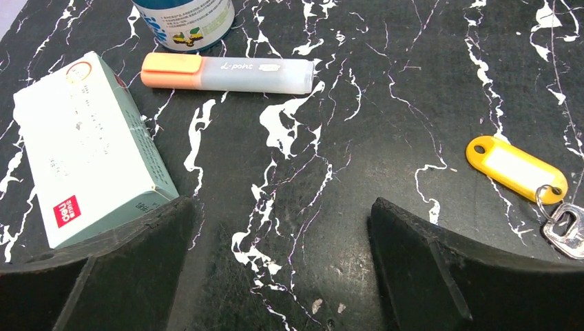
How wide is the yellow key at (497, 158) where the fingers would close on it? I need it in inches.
about 0.8 in

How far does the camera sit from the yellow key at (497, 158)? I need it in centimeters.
about 15.6 cm

